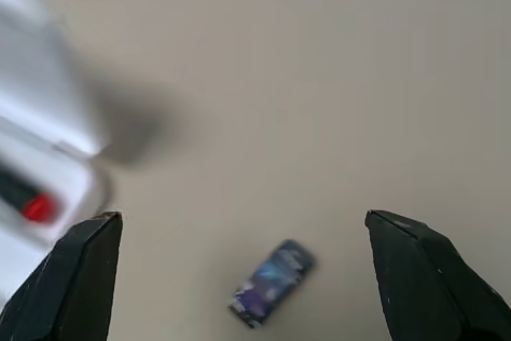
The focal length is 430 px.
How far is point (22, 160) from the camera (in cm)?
22.8
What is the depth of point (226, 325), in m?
0.19
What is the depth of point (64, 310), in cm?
7.9
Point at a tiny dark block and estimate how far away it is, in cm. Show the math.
Location: (272, 284)
Endpoints: (240, 318), (303, 247)
Apparent size = sqrt((303 - 240)^2 + (318 - 247)^2) = 95 px
Actual size: about 4.3 cm
Depth = focal length * actual size / apparent size = 430 * 4.3 / 95 = 19.5 cm
